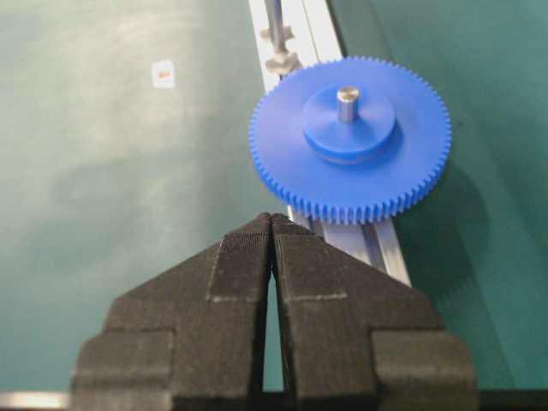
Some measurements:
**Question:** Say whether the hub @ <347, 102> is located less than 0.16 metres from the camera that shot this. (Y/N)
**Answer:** N

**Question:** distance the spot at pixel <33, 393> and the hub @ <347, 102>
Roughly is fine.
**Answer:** It comes to 0.24 metres.

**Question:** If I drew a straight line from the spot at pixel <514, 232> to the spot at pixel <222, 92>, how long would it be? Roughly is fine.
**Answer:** About 0.23 metres.

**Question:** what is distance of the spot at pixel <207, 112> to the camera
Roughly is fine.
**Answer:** Approximately 0.42 metres.

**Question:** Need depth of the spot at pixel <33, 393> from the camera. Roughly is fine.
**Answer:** 0.32 metres from the camera.

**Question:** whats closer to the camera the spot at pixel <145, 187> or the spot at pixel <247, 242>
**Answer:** the spot at pixel <247, 242>

